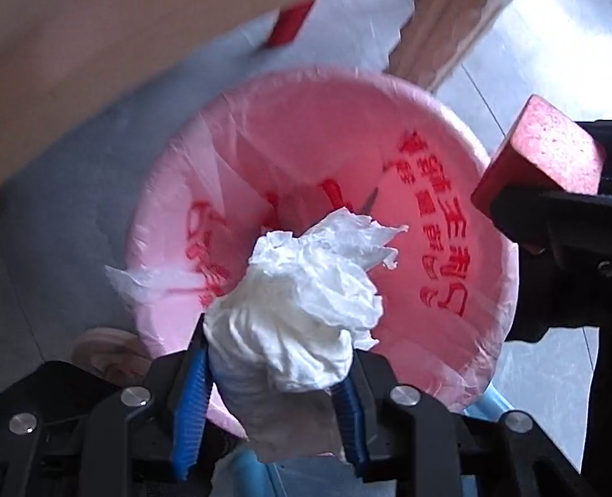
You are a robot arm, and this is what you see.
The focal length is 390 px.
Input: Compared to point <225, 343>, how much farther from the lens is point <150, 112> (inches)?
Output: 16.2
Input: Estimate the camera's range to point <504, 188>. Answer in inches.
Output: 3.7
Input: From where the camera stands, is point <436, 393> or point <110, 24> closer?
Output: point <110, 24>
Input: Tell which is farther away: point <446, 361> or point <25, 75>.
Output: point <446, 361>
